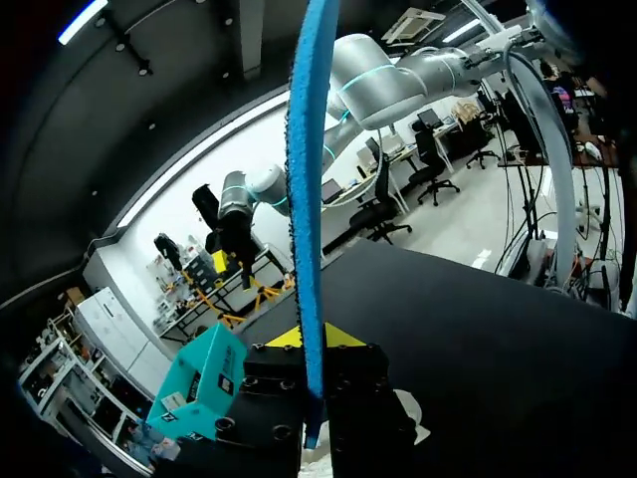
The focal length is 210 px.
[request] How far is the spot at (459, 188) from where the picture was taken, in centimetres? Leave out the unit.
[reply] 237.3
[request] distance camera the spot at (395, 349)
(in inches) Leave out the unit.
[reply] 14.9
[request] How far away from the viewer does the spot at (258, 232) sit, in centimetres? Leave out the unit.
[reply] 310.2
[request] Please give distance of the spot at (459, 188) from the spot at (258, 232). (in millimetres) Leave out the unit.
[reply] 3026
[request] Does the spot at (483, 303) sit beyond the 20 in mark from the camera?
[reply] No.
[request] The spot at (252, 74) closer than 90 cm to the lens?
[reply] No.
